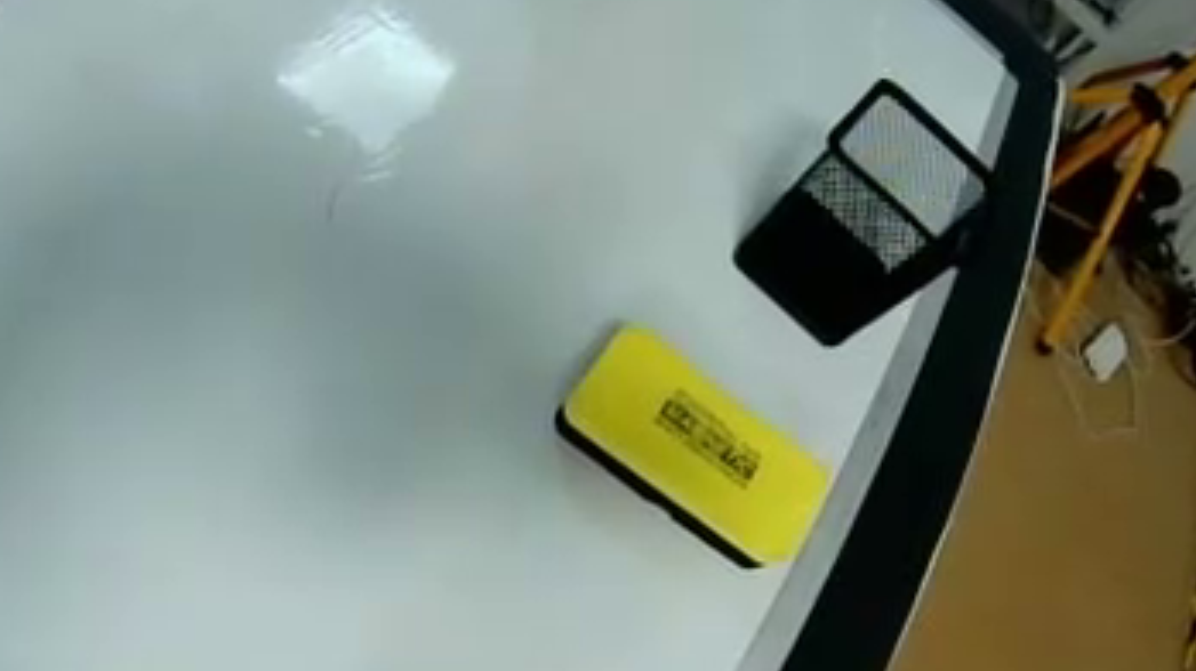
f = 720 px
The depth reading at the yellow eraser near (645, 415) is twenty-eight centimetres.
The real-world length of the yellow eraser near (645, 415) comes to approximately eleven centimetres.
